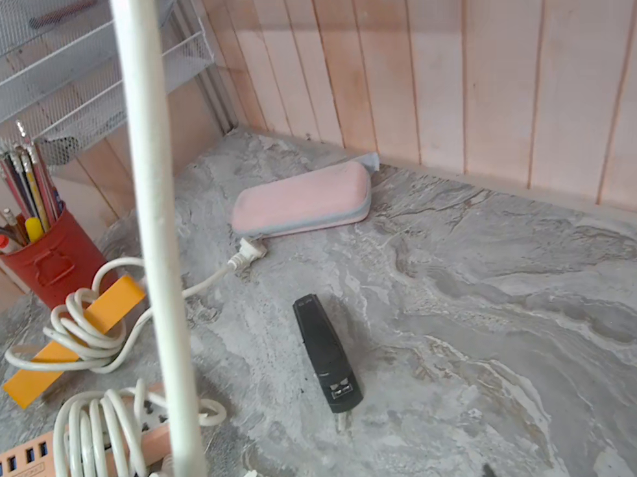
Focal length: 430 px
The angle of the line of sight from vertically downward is 51°.
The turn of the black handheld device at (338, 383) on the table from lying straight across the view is 71°.
